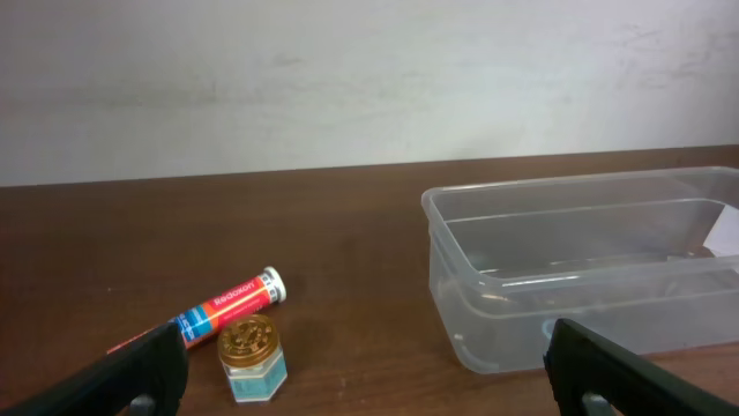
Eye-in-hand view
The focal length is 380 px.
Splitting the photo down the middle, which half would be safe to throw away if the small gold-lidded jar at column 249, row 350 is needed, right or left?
Right.

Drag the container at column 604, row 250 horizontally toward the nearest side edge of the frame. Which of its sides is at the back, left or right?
Left.

